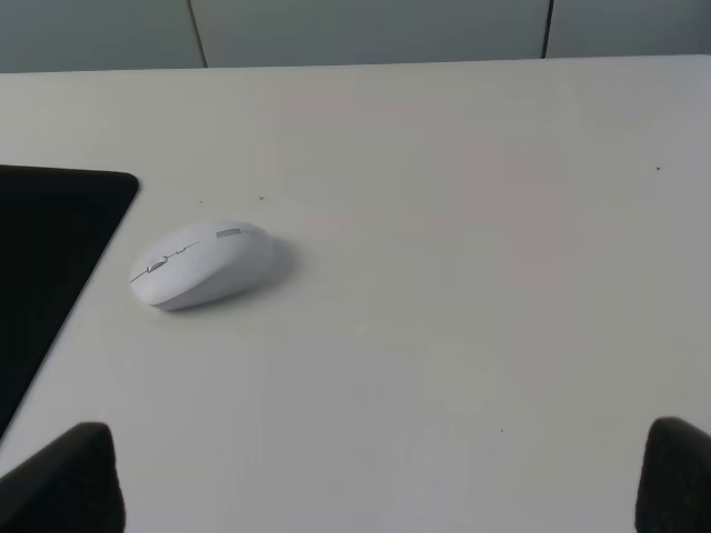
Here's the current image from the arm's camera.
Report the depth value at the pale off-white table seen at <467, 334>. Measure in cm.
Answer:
It's roughly 45.1 centimetres from the lens.
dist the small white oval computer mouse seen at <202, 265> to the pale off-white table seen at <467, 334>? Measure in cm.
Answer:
~18.6 centimetres
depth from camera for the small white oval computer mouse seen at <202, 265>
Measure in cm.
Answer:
Roughly 46.6 centimetres.
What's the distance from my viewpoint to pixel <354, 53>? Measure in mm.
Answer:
Roughly 822 millimetres.
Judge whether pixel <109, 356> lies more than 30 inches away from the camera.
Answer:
no
